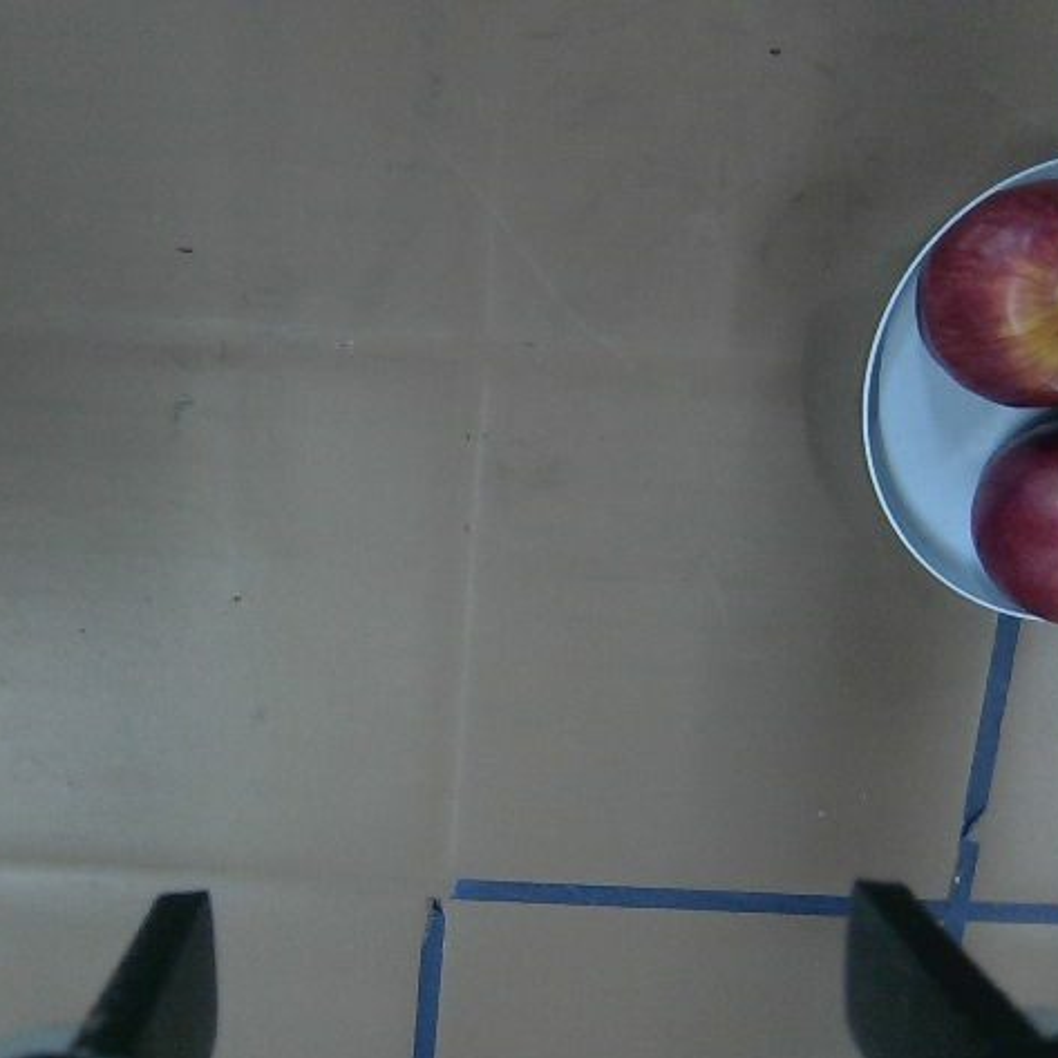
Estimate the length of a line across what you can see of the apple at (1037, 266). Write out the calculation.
Actual size ~ 7.6 cm
Edge pixels: (1037, 182), (1037, 405)
Size in the image = 405 - 182 = 223 px
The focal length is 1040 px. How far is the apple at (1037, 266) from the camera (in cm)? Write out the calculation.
Distance from the camera = focal length * actual size / size in the image = 1040 * 7.6 / 223 = 35.4 cm
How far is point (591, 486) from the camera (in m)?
0.426
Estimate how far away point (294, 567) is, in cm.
42.9
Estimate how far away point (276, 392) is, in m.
0.416
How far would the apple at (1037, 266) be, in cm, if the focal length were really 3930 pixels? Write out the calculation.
Distance from the camera = focal length * actual size / size in the image = 3930 * 7.6 / 223 = 133.9 cm
